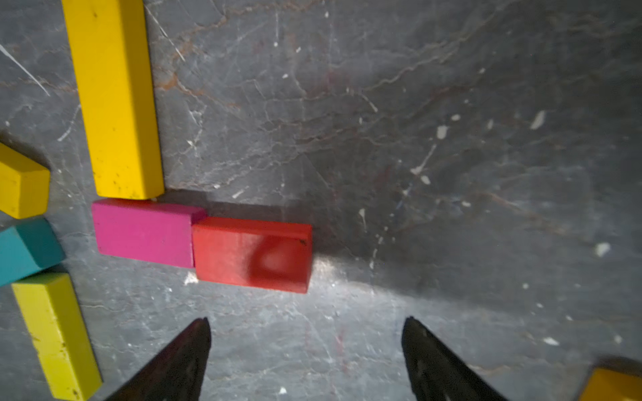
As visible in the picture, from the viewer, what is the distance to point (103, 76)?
0.102 m

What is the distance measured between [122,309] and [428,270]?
197mm

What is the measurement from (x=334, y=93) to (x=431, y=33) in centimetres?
4.4

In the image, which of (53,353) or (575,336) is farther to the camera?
(53,353)

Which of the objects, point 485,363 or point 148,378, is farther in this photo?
point 485,363

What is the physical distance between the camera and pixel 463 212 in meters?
0.105

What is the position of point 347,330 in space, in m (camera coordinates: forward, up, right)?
(0.128, -0.069, 0.020)

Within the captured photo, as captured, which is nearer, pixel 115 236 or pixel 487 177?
pixel 487 177

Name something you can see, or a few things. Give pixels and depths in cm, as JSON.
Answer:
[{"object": "short magenta wooden block", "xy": [146, 233], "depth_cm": 11.8}, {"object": "dark grey stone-look tabletop", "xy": [452, 174], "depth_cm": 10.2}, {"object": "long yellow wooden bar", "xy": [114, 101], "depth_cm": 10.4}, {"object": "short red wooden block", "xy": [251, 254], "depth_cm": 11.1}]

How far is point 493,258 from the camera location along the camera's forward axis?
0.107 meters

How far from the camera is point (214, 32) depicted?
4.15 inches

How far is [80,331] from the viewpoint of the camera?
0.161 metres

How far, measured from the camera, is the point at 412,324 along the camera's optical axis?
0.289 ft

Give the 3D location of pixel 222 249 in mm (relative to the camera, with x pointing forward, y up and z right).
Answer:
(113, -23, -45)

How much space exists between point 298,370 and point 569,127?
6.95 inches

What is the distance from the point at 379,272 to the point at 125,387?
10.4 cm

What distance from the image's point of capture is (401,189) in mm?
107

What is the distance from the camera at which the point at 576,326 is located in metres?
0.108
